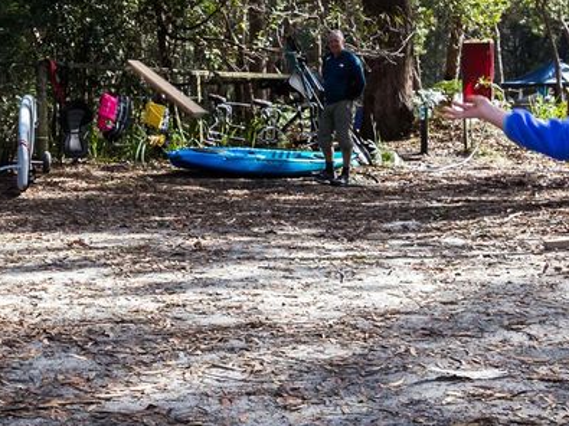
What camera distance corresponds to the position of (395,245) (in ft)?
30.9

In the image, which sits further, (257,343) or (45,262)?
(45,262)

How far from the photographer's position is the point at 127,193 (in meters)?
13.2

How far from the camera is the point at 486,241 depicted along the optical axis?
9656 millimetres

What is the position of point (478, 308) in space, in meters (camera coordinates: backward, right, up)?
(-6.72, 0.87, -0.43)

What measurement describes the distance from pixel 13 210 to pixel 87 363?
6.55 m

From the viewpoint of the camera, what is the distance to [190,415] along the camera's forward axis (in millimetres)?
4582

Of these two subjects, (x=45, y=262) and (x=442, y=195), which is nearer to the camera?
(x=45, y=262)

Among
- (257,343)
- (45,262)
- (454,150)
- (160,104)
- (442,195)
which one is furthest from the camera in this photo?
(454,150)

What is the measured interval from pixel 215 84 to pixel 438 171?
301 cm

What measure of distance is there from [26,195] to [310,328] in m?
7.39

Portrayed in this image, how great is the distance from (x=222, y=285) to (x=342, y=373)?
2.37 meters

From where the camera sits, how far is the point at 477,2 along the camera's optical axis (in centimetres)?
1952

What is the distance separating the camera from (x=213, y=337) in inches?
235

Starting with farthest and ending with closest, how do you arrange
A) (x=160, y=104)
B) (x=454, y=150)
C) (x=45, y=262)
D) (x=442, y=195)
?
(x=454, y=150), (x=160, y=104), (x=442, y=195), (x=45, y=262)

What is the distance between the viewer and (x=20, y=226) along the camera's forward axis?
10583 millimetres

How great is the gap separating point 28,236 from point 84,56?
732 centimetres

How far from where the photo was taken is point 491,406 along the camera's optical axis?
471 centimetres

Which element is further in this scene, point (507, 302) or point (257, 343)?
point (507, 302)

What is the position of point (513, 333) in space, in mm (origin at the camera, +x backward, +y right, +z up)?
(-6046, 924, -490)

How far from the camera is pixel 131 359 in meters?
5.48

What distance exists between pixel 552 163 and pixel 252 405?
42.7ft

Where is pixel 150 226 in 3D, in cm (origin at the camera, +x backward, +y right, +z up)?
(-1054, -97, -10)
